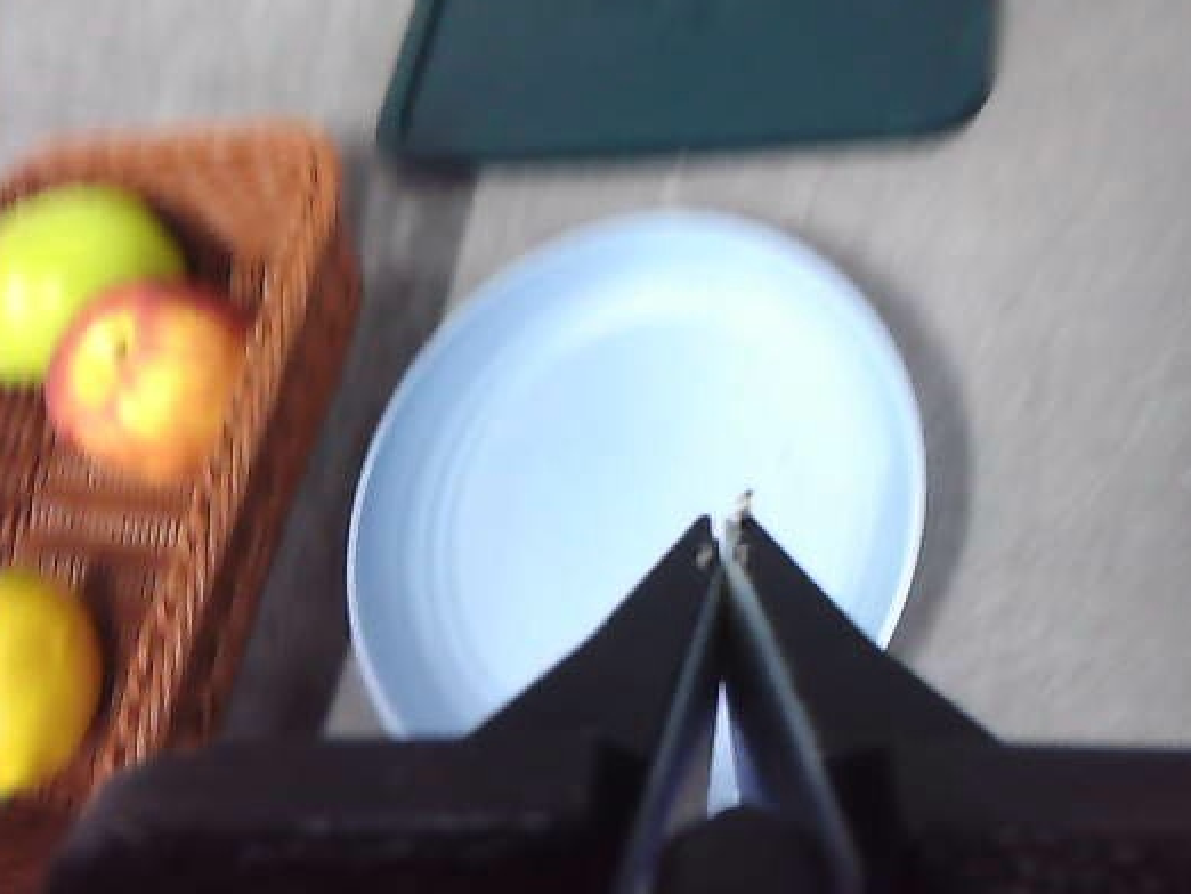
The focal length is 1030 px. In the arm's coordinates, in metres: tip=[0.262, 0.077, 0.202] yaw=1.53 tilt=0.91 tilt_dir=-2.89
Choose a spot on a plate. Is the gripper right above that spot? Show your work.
Plate: at (573, 393)
Where the gripper would land: (970, 762)
Error right in the image ~ -0.131 m
Error up in the image ~ 0.131 m
Image right, in the arm's axes = (cos(yaw), sin(yaw)) = (cos(1.53), sin(1.53)) = (0.041, 0.999)
Image up, in the arm's axes = (-sin(yaw), cos(yaw)) = (-0.999, 0.041)
Move = error right * image right + error up * image up = -0.131 * (0.041, 0.999) + 0.131 * (-0.999, 0.041) = (-0.136, -0.125) m
Goal = tip + move = (0.262, 0.077) + (-0.136, -0.125) = (0.126, -0.048) m
Distance to move = sqrt((-0.136)**2 + (-0.125)**2) = 0.185 m
Lined up (within 0.02 m)? 0.185 >= 0.02, so no
